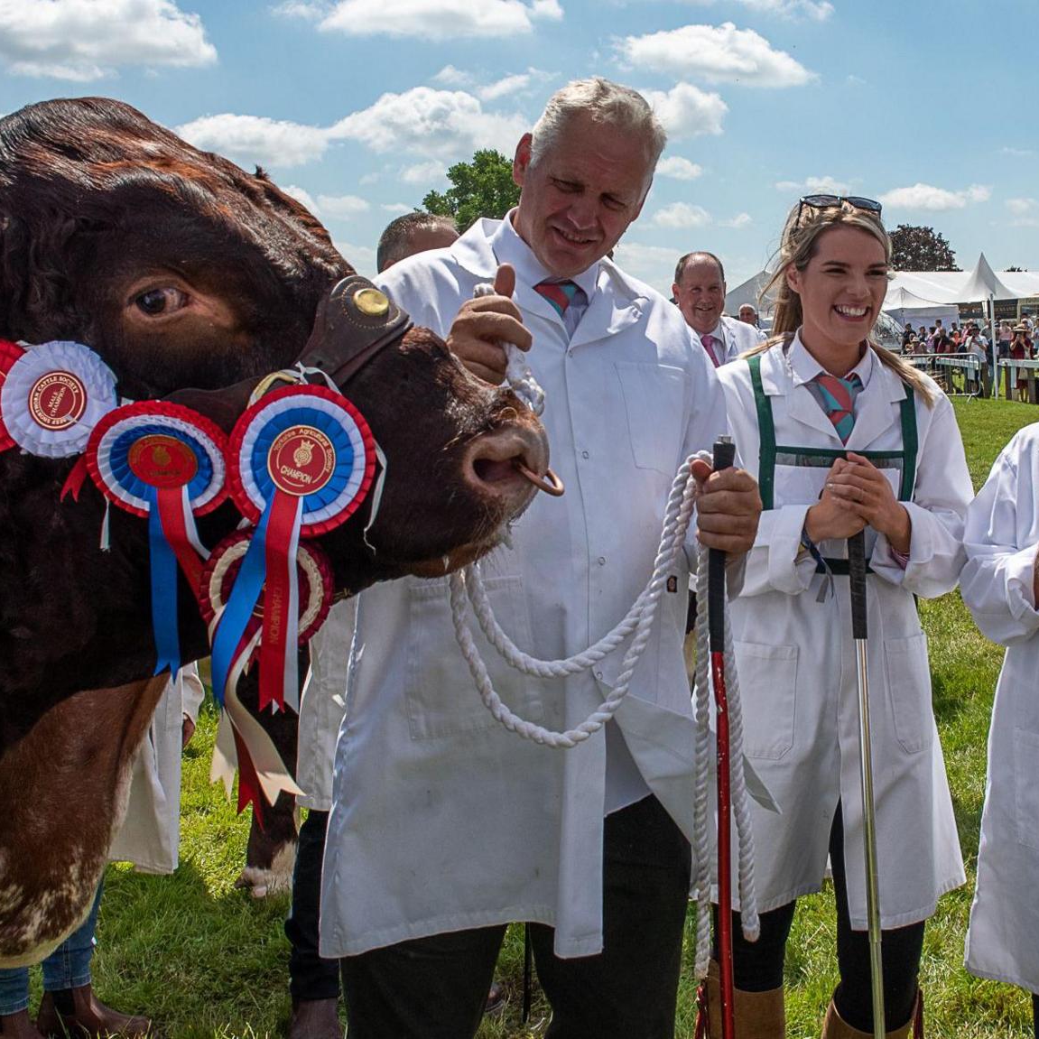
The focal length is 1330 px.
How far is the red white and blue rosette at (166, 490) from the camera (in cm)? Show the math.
Endpoints: (159, 402), (159, 673)
True size ≈ 38.6 cm
Size in the image = 673 − 402 = 271 px
Distance = focal length × true size ÷ size in the image = 1330 × 38.6 ÷ 271 = 189.4 cm
